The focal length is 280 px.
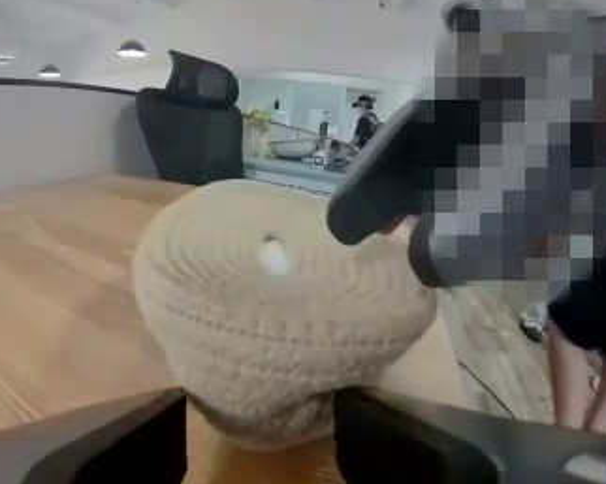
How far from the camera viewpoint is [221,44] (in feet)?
15.94

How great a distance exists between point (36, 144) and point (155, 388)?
2.358 ft

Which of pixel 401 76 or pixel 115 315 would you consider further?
pixel 401 76

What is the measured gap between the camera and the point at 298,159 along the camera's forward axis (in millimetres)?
1772

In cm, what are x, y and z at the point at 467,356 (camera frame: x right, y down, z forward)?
(94.2, 63.1, 145.1)

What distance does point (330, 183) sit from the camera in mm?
1248

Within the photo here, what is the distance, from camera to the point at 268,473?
0.10 meters

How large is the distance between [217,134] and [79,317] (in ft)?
3.34

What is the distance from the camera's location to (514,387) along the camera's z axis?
4.054 feet

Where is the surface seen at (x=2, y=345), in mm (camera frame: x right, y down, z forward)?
(-195, 67, 119)

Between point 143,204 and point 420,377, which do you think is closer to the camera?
point 420,377

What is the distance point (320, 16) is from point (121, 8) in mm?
3922

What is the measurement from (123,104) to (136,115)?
0.219 ft

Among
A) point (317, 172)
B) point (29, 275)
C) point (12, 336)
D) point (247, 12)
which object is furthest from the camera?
point (247, 12)

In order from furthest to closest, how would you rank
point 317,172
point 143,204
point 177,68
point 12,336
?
point 317,172 → point 177,68 → point 143,204 → point 12,336

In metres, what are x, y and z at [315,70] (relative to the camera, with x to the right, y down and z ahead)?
(0.287, -3.154, 4.858)

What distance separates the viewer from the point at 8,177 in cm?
43.0

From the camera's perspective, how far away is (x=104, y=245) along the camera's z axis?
279 millimetres

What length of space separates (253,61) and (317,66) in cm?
124.1

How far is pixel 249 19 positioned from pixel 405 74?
9.924 feet

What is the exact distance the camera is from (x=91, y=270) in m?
0.23

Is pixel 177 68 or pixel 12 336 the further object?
pixel 177 68

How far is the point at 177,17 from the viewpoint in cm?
465.1
